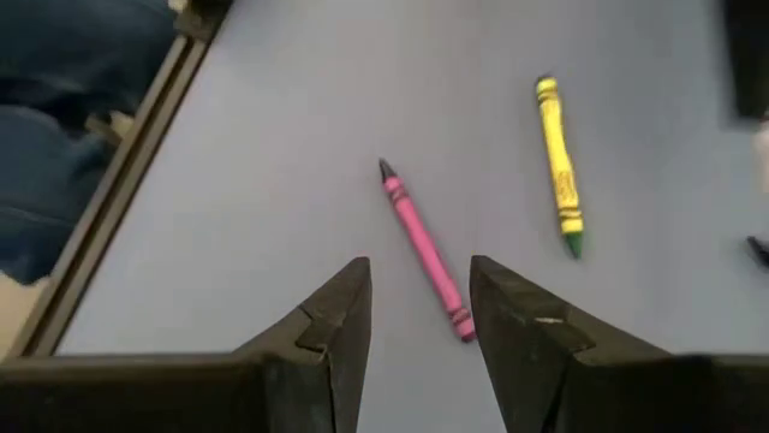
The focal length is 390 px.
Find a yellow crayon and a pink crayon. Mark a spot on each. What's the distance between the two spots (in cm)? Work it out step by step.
Yellow crayon: pixel (567, 197), depth: about 17.5 cm
Pink crayon: pixel (423, 244), depth: about 17.8 cm
Offset across the image: about 6.8 cm
Depth offset = 17.8 - 17.5 = 0.3 cm
Total distance = sqrt(offset across the image^2 + depth offset^2) = sqrt(6.8^2 + 0.3^2) = 6.8 cm
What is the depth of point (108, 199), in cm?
20.3
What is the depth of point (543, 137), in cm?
19.1
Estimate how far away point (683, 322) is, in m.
0.162
